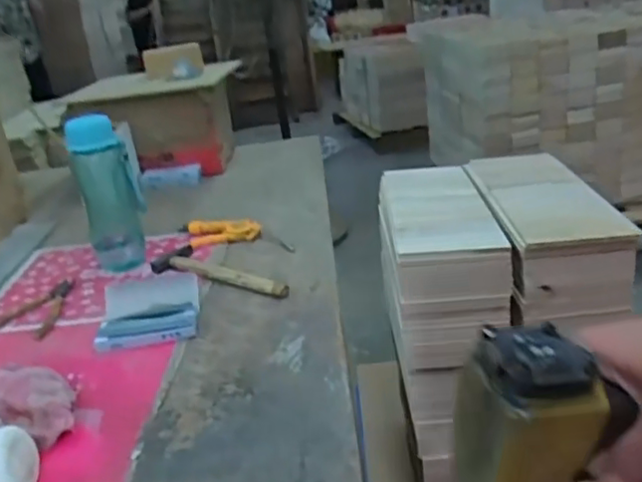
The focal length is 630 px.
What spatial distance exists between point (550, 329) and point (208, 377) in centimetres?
43.9

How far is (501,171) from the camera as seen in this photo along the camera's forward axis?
739mm

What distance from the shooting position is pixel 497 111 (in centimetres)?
218.5

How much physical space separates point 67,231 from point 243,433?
0.782 m

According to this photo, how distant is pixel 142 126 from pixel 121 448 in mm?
862

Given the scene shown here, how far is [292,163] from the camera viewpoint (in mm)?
1310

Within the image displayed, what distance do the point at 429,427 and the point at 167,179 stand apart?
2.913ft

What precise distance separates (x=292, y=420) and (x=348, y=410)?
5.6 centimetres

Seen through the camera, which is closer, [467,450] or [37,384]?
[467,450]

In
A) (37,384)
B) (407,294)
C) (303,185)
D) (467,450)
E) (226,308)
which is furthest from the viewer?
(303,185)

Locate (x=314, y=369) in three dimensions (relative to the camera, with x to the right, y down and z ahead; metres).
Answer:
(-0.007, 0.137, 0.673)

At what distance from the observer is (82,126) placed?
90.9 cm

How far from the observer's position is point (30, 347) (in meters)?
0.810

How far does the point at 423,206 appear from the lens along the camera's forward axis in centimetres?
68.6

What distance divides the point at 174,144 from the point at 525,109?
1.328 meters

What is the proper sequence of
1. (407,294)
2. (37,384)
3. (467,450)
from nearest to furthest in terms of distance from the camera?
1. (467,450)
2. (407,294)
3. (37,384)

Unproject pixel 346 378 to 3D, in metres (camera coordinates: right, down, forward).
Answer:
(0.027, 0.143, 0.656)

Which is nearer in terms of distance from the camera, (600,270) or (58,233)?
(600,270)

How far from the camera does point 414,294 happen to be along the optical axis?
0.581m

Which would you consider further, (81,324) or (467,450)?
(81,324)

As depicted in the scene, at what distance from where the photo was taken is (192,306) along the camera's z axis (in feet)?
2.643

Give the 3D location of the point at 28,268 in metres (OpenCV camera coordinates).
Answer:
(-0.477, 0.045, 1.028)

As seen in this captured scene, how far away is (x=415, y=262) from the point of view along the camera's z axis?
57.2 cm
